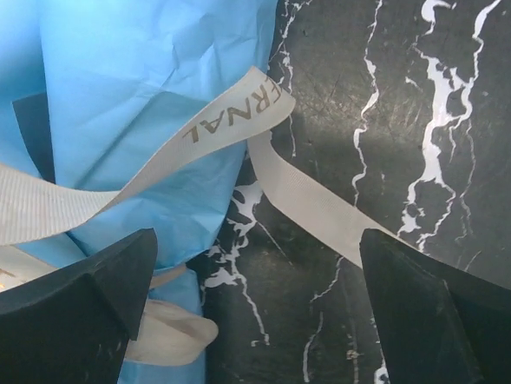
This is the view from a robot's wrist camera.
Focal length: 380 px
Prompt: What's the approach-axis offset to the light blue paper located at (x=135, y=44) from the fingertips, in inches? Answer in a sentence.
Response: The approach depth from the fingertips to the light blue paper located at (x=135, y=44) is about 1.2 in.

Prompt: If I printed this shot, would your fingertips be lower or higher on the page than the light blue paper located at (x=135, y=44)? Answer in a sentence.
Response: In the shot, the fingertips appear lower than the light blue paper located at (x=135, y=44).

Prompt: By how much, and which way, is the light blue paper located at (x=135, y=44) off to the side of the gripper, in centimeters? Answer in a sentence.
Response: Laterally, the light blue paper located at (x=135, y=44) lies away from the gripper tips by 3.3 cm to the left.

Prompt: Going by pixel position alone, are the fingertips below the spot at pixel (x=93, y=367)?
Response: No.

